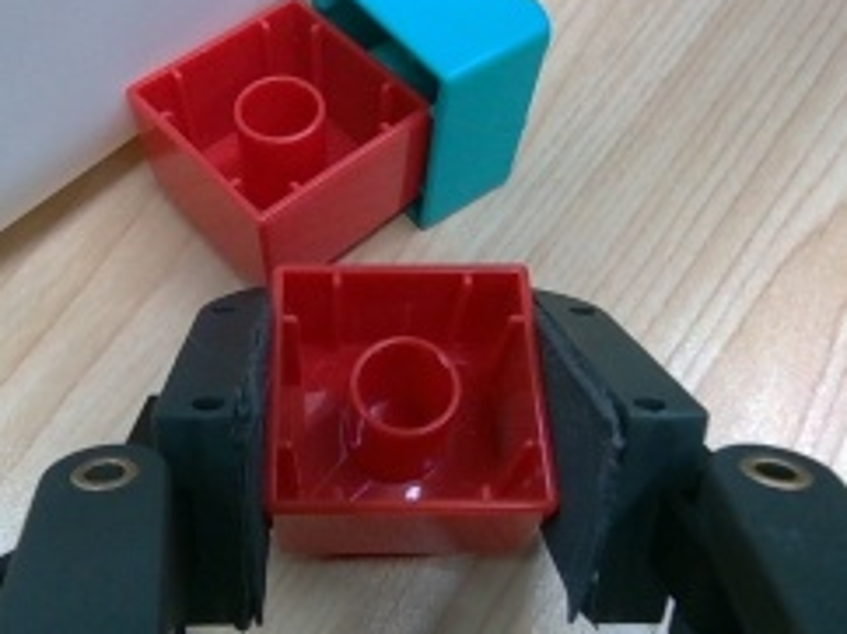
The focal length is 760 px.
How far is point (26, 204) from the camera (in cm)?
11.4
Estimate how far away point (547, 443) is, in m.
0.086
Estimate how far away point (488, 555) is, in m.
0.101
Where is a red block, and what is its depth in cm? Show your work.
Position in the image: (285, 127)
Edge pixels: (178, 201), (396, 81)
Size in the image = √((396 - 178)² + (201 - 81)²) = 249 px
Real size ≈ 3.8 cm
Distance from the camera = focal length × real size / size in the image = 760 × 3.8 / 249 = 11.6 cm
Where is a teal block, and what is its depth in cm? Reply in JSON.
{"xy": [435, 15], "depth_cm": 10.5}
